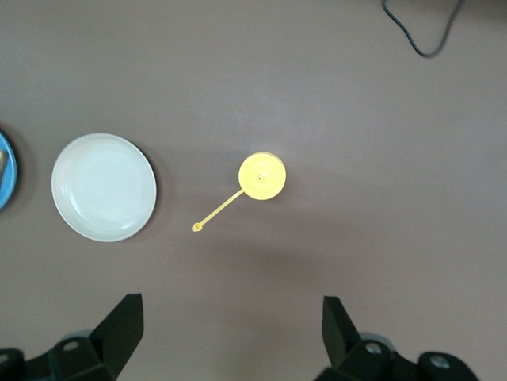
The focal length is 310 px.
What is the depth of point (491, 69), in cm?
52.1
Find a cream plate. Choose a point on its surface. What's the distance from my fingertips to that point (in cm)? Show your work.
Where the fingertips would meet: pixel (235, 303), depth ≈ 16.4 cm
Cream plate: pixel (103, 180), depth ≈ 57.6 cm
Forward = object depth - fingertip depth = 57.6 - 16.4 = 41.2 cm
Right of the fingertips ≈ -27.6 cm
Down from the fingertips ≈ -8.1 cm
Straight-line distance = sqrt(forward^2 + right^2 + down^2) = sqrt(41.2^2 + (-27.6)^2 + (-8.1)^2) = 50.2 cm
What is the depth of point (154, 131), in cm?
56.6
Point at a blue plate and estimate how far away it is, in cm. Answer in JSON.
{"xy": [8, 186], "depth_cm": 58.3}
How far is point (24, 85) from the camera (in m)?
0.569
